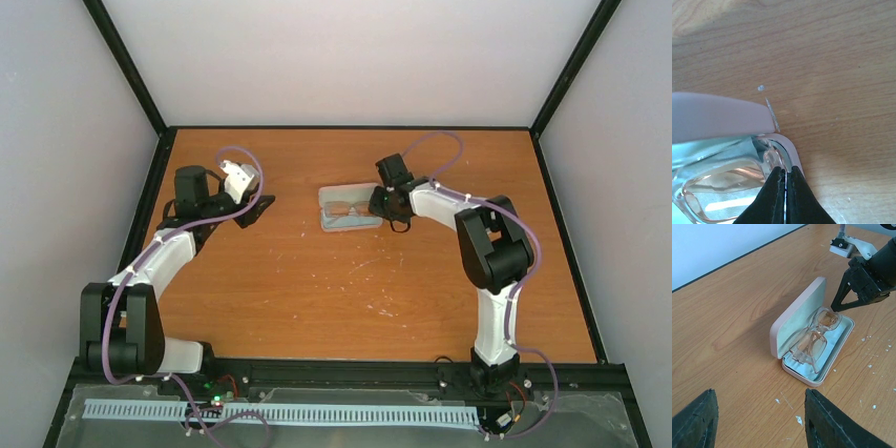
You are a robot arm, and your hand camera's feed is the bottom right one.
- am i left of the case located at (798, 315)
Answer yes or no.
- Yes.
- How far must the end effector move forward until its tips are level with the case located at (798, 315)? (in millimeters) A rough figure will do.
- Approx. 201 millimeters.
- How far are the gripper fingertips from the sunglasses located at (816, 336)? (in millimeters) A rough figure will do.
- Approx. 249 millimeters.
